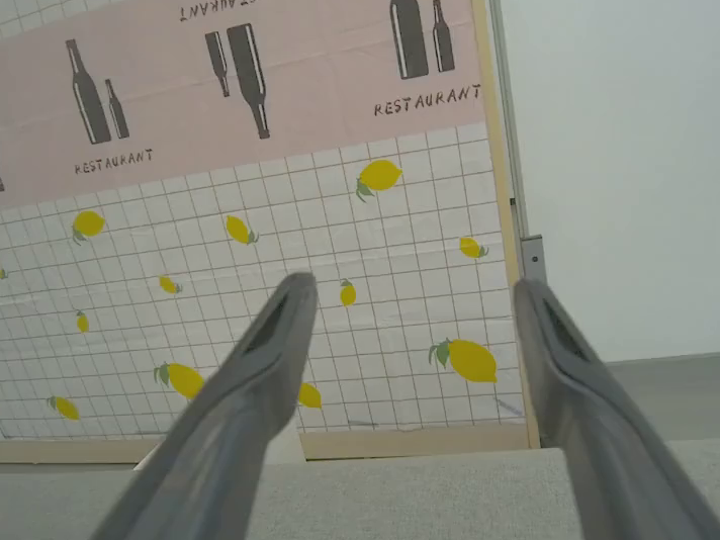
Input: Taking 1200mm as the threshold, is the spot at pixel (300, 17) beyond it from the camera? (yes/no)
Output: No.
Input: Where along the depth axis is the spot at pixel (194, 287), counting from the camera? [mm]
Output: 901mm.
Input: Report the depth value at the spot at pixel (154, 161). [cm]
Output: 84.3cm.
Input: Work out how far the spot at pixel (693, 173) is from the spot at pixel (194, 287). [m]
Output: 0.866m.
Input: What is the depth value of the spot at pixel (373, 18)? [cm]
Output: 68.5cm.
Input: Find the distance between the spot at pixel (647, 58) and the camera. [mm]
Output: 738mm.
